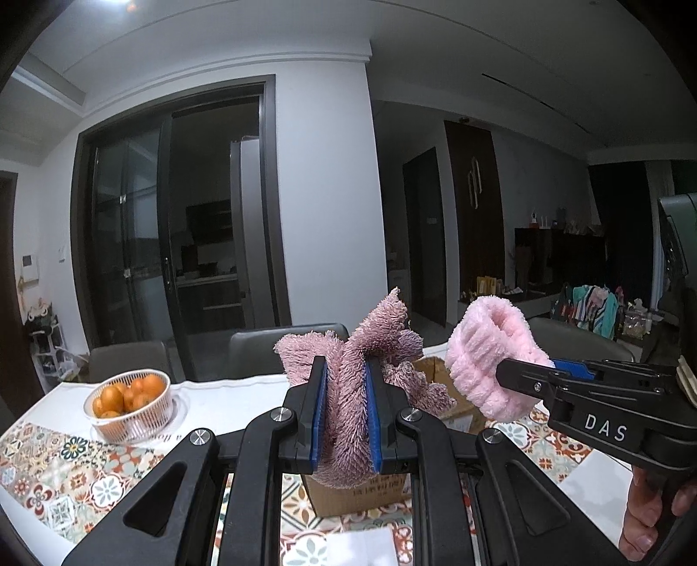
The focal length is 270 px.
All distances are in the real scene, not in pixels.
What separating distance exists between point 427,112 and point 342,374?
2.90 metres

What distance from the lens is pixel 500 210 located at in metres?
2.50

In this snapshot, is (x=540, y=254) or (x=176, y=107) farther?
(x=540, y=254)

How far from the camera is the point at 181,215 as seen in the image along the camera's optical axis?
3.08 meters

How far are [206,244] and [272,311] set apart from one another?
95.00 inches

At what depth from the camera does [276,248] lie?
1.43m

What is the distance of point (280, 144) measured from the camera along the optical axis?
1.31 m

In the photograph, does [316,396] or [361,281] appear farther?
[361,281]

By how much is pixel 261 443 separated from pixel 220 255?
3.77 m

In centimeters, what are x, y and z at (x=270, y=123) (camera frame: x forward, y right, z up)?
(127.6, -43.1, 99.7)

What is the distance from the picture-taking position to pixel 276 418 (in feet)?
0.24

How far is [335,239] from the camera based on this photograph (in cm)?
147.9

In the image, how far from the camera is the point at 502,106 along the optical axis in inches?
80.72

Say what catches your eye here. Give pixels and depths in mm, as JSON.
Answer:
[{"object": "bunched mauve fluffy cloth", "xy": [348, 374], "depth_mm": 101}, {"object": "white slatted basket", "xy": [145, 413], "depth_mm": 397}]

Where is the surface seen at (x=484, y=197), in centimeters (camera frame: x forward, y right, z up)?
(243.0, 147.6, 104.1)

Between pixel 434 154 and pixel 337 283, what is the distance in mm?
2112

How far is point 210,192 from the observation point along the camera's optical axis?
310.0 cm

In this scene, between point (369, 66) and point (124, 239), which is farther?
point (369, 66)
